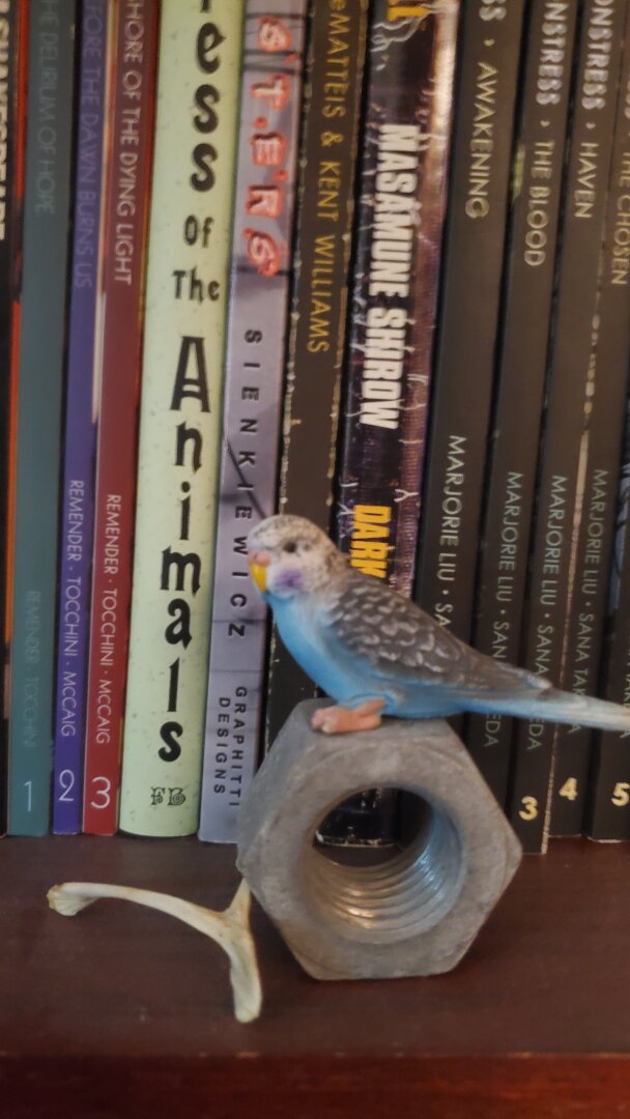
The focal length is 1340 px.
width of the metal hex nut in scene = 6.0 cm
